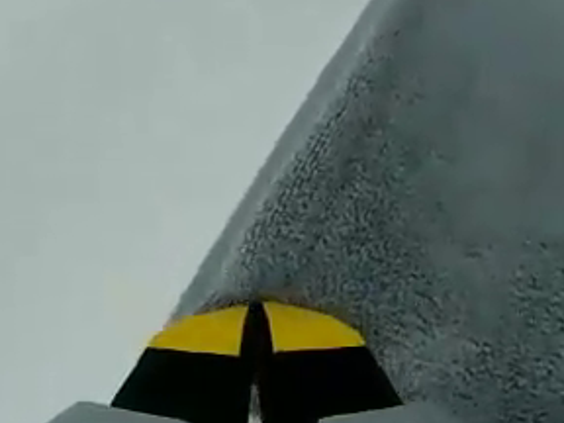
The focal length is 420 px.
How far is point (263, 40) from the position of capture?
0.602 feet

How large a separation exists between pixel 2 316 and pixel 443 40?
21.6 centimetres

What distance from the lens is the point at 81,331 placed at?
0.133 m

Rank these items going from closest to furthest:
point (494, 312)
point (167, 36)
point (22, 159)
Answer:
1. point (494, 312)
2. point (22, 159)
3. point (167, 36)

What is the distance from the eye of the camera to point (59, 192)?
0.154 meters

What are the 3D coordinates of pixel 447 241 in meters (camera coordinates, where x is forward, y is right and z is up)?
(0.126, 0.053, -0.012)

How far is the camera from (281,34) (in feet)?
0.608

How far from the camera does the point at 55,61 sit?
183 mm

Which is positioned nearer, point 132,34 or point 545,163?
point 545,163

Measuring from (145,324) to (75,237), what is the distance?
0.146 ft

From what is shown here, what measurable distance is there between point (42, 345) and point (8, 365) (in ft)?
0.061

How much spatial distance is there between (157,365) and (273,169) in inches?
3.32

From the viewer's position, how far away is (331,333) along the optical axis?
0.317ft

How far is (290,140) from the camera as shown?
15.4cm

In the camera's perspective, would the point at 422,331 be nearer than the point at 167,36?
Yes

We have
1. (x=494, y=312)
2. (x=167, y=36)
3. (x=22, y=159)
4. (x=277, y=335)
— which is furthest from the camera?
(x=167, y=36)

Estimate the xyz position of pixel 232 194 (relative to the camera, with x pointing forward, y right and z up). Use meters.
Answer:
(0.153, -0.018, 0.006)

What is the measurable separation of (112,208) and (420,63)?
0.136m

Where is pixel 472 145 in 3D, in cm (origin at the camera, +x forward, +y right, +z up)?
(14.0, 7.0, 2.1)

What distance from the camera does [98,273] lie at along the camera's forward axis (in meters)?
0.141

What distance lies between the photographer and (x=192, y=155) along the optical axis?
160 millimetres

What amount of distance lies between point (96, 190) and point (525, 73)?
0.620 feet
